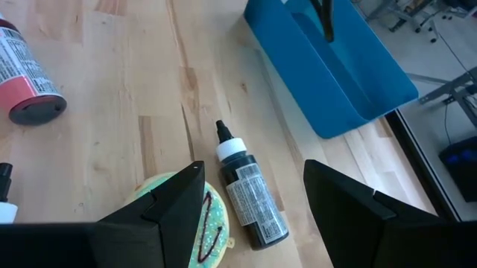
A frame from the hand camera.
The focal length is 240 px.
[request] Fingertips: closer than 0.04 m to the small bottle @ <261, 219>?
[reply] No
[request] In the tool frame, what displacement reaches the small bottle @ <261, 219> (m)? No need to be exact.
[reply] right by 0.01; down by 0.08; forward by 0.06
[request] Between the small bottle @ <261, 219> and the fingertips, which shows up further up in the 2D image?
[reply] The fingertips
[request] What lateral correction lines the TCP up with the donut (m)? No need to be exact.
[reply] left by 0.03
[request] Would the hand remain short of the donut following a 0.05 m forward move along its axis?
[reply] No
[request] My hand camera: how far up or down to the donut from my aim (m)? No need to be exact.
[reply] down by 0.08
